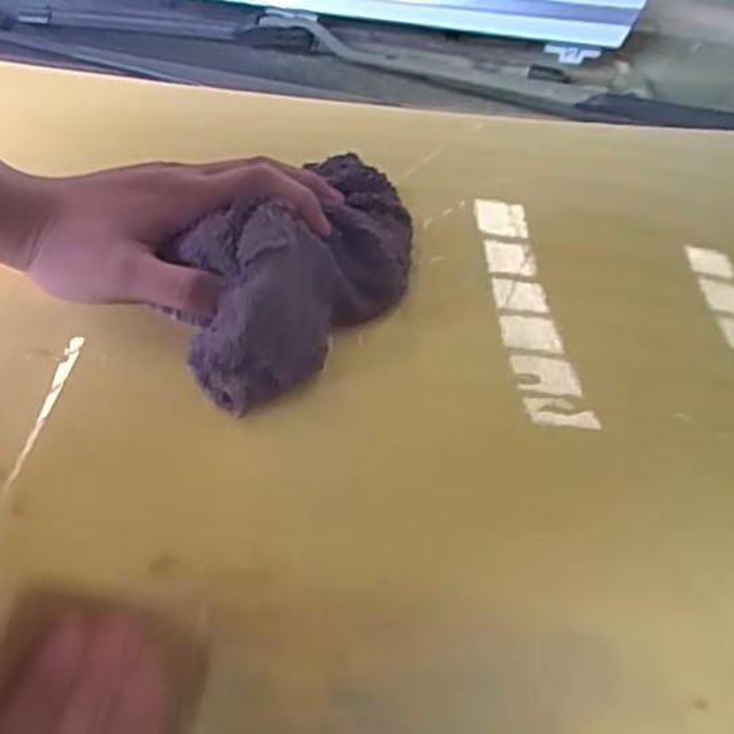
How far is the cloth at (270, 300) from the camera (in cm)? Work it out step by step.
Edges: (191, 342), (412, 226)
Actual size ≈ 13.1 cm
Size in the image = √((412 − 191)² + (342 − 226)²) = 250 px
Focal length ≈ 810 px
Distance = focal length × actual size / size in the image = 810 × 13.1 / 250 = 42.4 cm
